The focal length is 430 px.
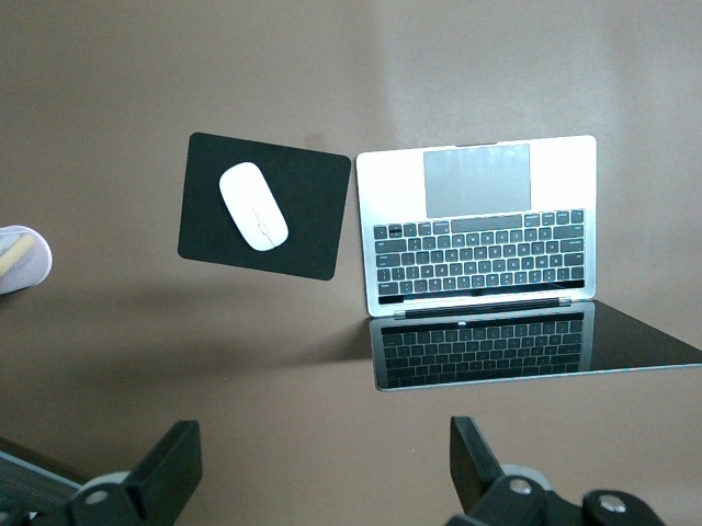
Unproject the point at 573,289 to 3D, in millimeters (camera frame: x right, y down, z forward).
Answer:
(289, 29, 559)

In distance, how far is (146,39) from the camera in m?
0.52

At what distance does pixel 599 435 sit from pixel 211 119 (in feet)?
2.21

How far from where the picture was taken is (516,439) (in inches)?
23.25

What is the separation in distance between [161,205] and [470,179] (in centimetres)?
39.4

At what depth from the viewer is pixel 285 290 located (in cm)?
56.0

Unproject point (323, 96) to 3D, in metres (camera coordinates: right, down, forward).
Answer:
(-0.039, -0.212, 0.526)

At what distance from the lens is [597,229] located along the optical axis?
1.805 ft

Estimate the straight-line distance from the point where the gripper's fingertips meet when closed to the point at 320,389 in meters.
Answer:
0.43

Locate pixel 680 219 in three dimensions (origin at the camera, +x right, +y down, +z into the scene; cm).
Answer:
(42.5, -6.2, 54.9)

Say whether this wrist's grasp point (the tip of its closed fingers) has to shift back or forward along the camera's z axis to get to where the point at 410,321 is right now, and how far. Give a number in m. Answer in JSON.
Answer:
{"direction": "forward", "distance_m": 0.366}

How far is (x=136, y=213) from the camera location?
545mm

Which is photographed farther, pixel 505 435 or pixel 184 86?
pixel 505 435

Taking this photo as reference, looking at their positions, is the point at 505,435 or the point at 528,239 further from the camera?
the point at 505,435

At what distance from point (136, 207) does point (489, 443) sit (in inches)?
22.52

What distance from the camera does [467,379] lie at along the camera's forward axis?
0.36m

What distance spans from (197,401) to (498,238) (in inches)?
18.07

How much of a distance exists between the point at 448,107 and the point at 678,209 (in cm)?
32.9

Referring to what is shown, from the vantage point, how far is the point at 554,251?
0.55 meters

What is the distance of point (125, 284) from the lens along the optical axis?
558 mm

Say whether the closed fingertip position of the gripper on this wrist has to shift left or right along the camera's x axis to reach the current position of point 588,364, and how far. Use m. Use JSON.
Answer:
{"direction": "right", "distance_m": 0.218}

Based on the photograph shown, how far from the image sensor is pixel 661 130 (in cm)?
53.3

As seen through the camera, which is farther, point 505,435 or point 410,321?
point 505,435

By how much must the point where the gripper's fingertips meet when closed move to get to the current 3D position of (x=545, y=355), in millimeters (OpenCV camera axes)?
(191, 21, 235)

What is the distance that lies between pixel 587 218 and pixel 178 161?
528 millimetres
